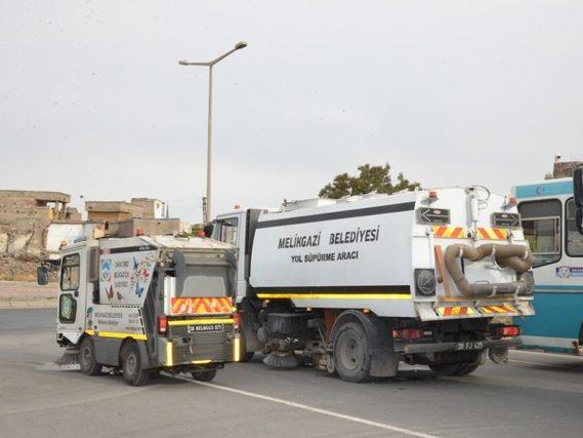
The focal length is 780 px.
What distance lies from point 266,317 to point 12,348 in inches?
293

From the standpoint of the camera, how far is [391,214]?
39.2 feet

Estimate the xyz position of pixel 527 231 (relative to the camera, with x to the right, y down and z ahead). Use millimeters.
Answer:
(4284, 224, 14033)

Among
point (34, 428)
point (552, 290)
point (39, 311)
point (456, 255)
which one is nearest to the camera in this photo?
point (34, 428)

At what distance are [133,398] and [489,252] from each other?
5.71m

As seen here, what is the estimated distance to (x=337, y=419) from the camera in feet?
29.8

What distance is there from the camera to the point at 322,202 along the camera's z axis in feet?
46.3

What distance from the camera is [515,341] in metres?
12.4

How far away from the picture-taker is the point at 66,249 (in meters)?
14.5

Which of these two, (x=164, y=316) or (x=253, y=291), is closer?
(x=164, y=316)

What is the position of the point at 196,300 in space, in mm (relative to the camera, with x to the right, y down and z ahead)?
(-1487, 1264, 12136)

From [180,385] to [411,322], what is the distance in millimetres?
3747

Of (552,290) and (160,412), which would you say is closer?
(160,412)

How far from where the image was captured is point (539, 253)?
45.4 feet

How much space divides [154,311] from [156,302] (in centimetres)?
14

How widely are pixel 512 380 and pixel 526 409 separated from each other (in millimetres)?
3331

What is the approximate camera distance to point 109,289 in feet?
42.6

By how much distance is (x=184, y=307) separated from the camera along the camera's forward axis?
471 inches

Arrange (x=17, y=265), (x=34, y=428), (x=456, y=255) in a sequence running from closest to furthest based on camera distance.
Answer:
1. (x=34, y=428)
2. (x=456, y=255)
3. (x=17, y=265)

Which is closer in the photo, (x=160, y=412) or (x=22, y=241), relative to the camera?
(x=160, y=412)

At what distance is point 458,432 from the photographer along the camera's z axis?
819 cm

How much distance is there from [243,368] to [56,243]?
5424 cm

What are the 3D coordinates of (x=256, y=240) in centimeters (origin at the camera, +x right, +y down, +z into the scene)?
(-69, 42, 1528)
